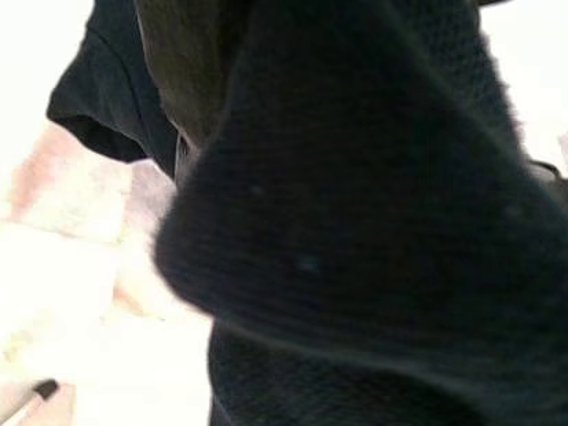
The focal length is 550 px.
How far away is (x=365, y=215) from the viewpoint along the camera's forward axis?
6.5cm

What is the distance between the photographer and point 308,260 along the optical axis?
68mm

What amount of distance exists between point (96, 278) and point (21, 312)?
139mm

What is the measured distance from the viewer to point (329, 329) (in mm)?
65

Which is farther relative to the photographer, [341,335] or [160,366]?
[160,366]

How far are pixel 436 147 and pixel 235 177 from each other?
1.05 inches

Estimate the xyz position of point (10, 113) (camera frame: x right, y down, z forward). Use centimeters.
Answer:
(-37.7, -13.9, 72.8)

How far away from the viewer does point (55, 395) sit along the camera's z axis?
0.88 metres

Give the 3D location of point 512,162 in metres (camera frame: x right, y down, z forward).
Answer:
(0.026, -0.006, 0.066)

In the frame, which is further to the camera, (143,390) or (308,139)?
(143,390)

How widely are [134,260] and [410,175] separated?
798 millimetres

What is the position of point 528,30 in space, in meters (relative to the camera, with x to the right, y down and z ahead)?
(0.325, -0.242, 0.775)

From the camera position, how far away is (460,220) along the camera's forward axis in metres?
0.06

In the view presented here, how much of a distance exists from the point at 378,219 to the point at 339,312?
0.47 inches

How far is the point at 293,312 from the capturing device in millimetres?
68

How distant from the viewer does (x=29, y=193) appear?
0.77 metres

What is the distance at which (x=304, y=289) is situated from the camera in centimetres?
6.8

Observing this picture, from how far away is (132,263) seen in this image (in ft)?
2.70
